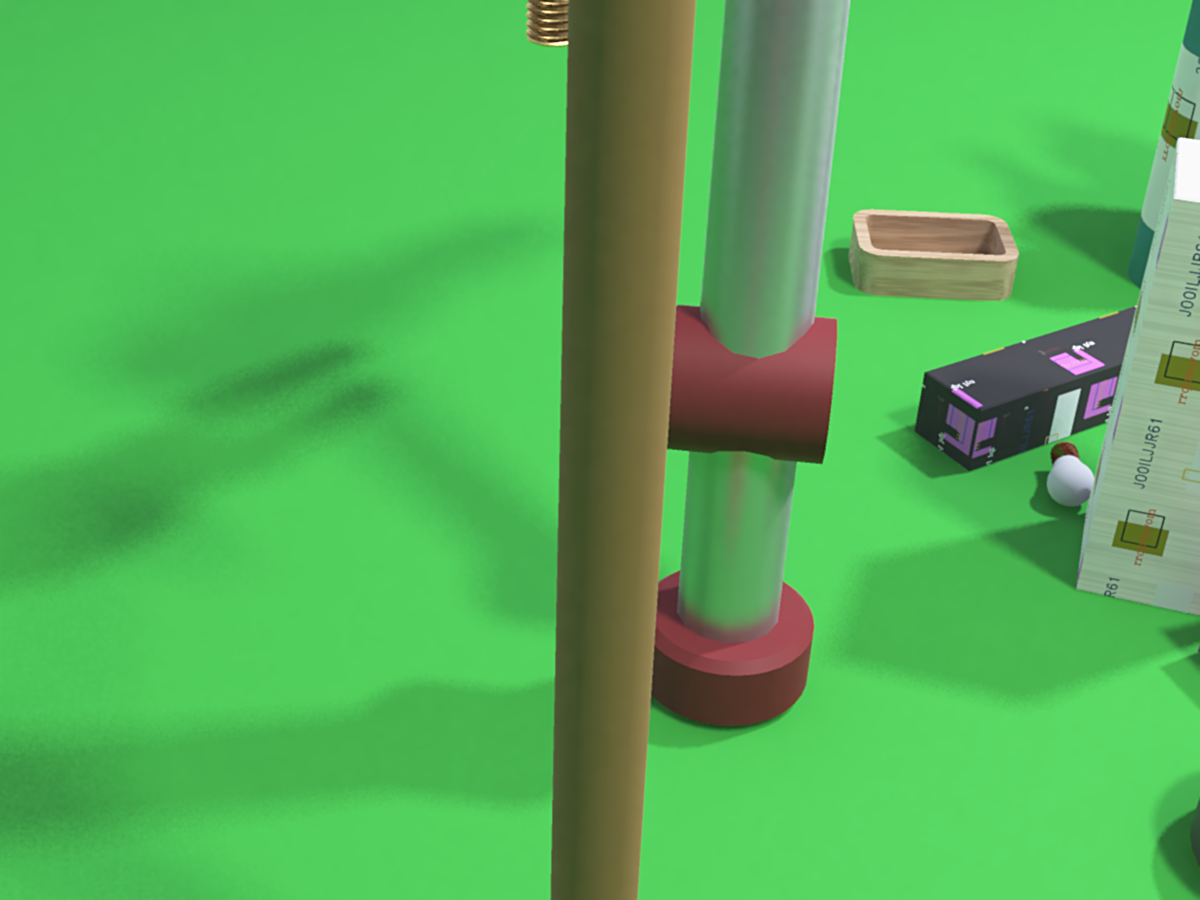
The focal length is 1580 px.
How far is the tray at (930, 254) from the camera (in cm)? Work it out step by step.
Physical size ~ 10.1 cm
Endpoints: (849, 251), (1017, 259)
Apparent size = sqrt((1017 - 849)**2 + (259 - 251)**2) = 168 px
Depth = focal length * physical size / apparent size = 1580 * 10.1 / 168 = 95.0 cm
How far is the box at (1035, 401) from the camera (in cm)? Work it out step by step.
Physical size ~ 5.5 cm
Endpoints: (1017, 343), (1048, 442)
Apparent size = sqrt((1048 - 1017)**2 + (442 - 343)**2) = 104 px
Depth = focal length * physical size / apparent size = 1580 * 5.5 / 104 = 83.6 cm
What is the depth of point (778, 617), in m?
0.65
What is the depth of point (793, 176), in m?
0.54
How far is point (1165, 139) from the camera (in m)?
0.95
